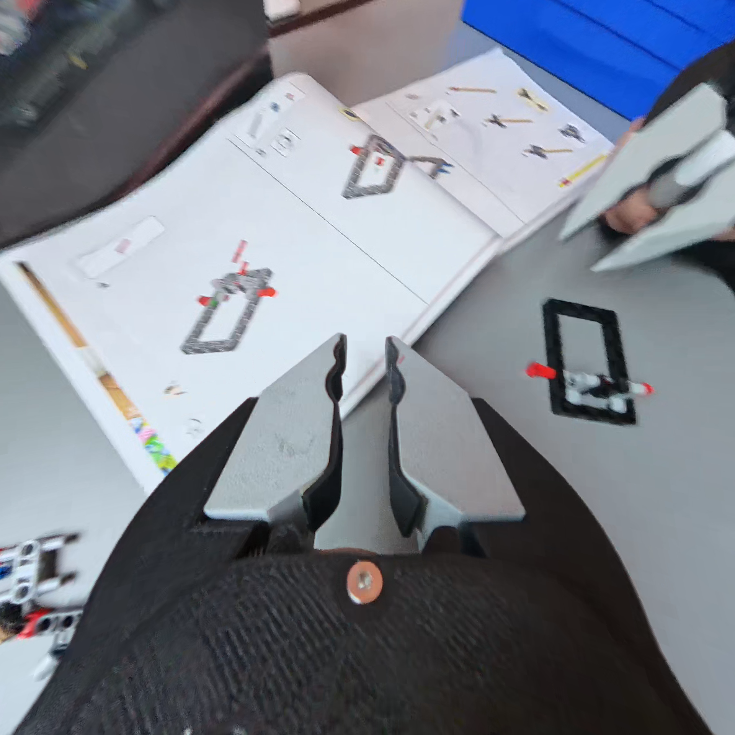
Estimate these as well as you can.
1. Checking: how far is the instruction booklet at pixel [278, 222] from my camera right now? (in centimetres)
20.0 cm
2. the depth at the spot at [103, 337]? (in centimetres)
17.8 cm
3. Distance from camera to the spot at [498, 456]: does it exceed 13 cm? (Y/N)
N
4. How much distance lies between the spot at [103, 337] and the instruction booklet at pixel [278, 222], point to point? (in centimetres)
12.3 cm
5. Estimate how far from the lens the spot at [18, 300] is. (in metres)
0.179 m
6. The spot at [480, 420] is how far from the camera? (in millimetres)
86 mm
